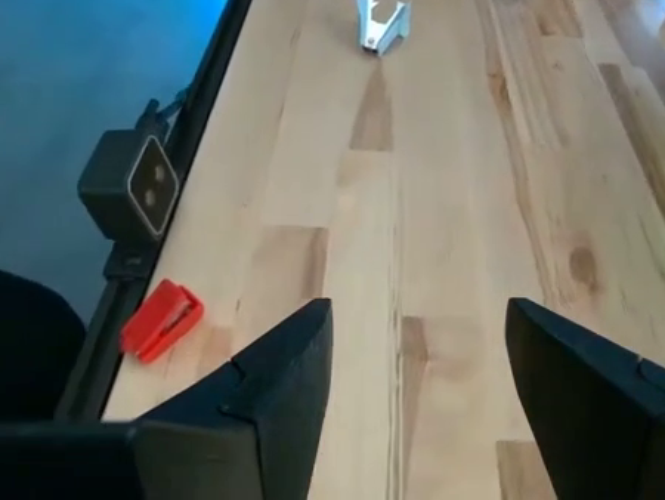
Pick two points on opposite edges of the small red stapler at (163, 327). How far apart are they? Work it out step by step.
Physical span ~ 2.4 cm
Opposite edges: (141, 308), (178, 340)
Span in the image = sqrt((178 - 141)**2 + (340 - 308)**2) = 49 px
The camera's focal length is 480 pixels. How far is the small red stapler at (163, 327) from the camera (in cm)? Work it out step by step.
Depth = focal length * physical span / span in the image = 480 * 2.4 / 49 = 23.5 cm
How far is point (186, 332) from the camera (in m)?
0.248
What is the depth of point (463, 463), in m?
0.220
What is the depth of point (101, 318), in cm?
24.9
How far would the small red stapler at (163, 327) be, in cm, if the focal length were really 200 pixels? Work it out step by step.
Depth = focal length * physical span / span in the image = 200 * 2.4 / 49 = 9.8 cm
